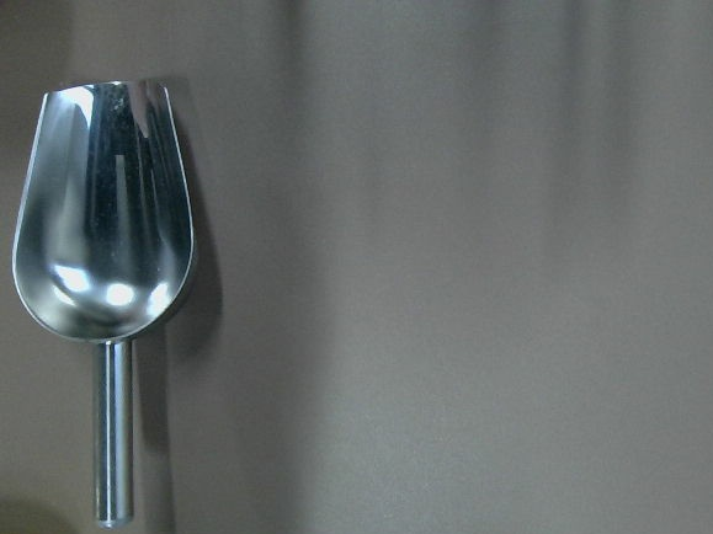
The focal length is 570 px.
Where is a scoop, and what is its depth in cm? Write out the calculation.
Pixel: (104, 209)
Edges: (96, 84), (114, 526)
Size in pixels = √((114 − 96)² + (526 − 84)²) = 442 px
Real size ≈ 23.5 cm
Depth = focal length × real size ÷ size in pixels = 570 × 23.5 ÷ 442 = 30.3 cm
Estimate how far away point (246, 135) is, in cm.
32.5
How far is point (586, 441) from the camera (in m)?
0.33
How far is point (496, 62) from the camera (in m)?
0.31
